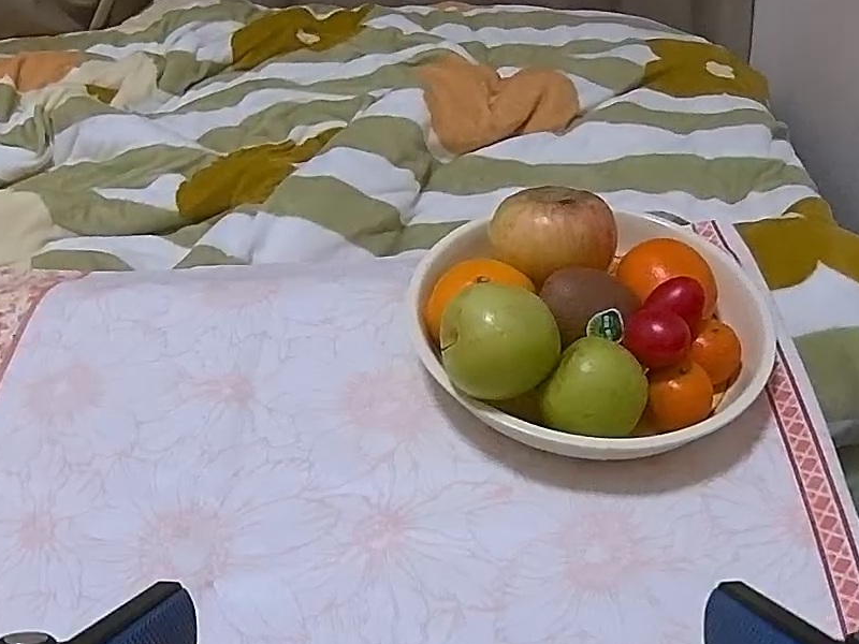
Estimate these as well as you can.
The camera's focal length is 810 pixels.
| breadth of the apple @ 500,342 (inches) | 2 |
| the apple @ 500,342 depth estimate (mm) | 358 |
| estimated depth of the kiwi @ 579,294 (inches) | 16 |
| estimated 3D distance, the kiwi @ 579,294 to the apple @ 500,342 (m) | 0.06 |
